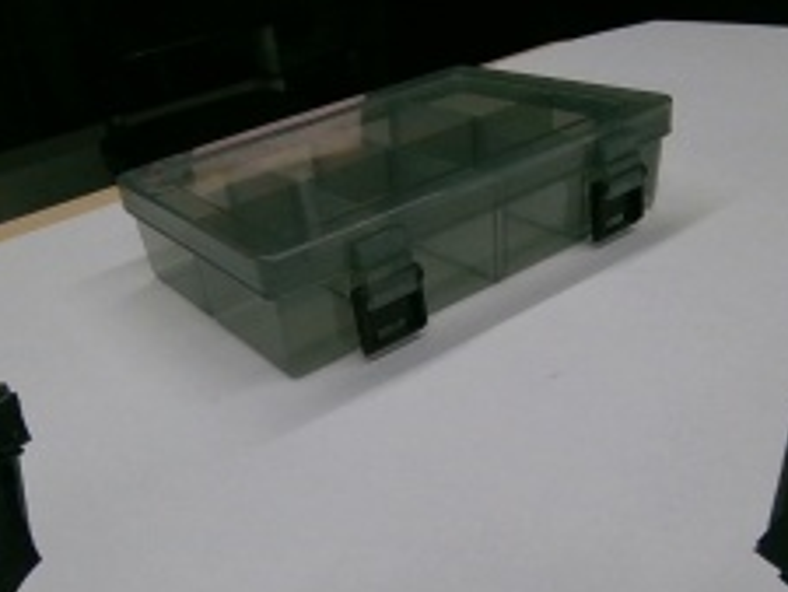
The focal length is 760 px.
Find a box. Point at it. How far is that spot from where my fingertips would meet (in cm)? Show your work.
Where the fingertips would meet: pixel (414, 423), depth ~ 11.2 cm
Box: pixel (327, 225), depth ~ 25.4 cm
Ahead = object depth - fingertip depth = 25.4 - 11.2 = 14.2 cm
Right of the fingertips ~ -1.6 cm
Down from the fingertips ~ -6.3 cm
Distance = sqrt(ahead**2 + right**2 + down**2) = sqrt(14.2**2 + (-1.6)**2 + (-6.3)**2) = 15.6 cm
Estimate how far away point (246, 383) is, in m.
0.266
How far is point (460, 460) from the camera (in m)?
0.219
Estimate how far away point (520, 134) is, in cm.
33.3
